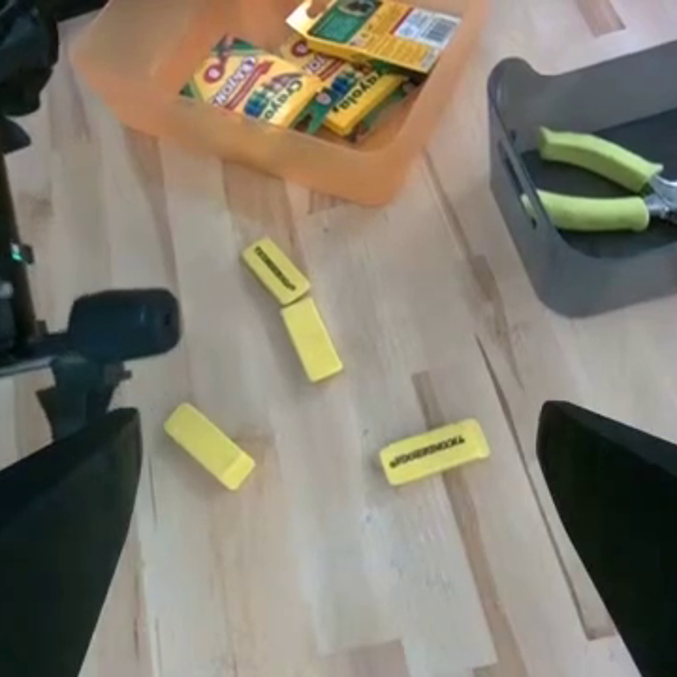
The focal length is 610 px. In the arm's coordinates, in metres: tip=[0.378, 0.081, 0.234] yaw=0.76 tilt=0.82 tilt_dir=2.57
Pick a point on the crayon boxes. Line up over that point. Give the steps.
Crayon boxes: pixel (283, 85)
Spot straight below the gripper: (429, 558)
Error right in the picture ≈ -0.074 m
Error up in the picture ≈ 0.317 m
Picture right, in the arm's axes = (cos(yaw), sin(yaw)) = (cos(0.76), sin(0.76)) = (0.725, 0.689)
Picture up, in the arm's axes = (-sin(yaw), cos(yaw)) = (-0.689, 0.725)
Move = error right × picture right + error up × picture up = -0.074 × (0.725, 0.689) + 0.317 × (-0.689, 0.725) = (-0.272, 0.179) m
New position = tip + move = (0.378, 0.081) + (-0.272, 0.179) = (0.106, 0.260) m
Length of the move = √((-0.272)² + 0.179²) = 0.326 m
Lined up before the move (within 0.02 m)? 0.326 ≥ 0.02, so no
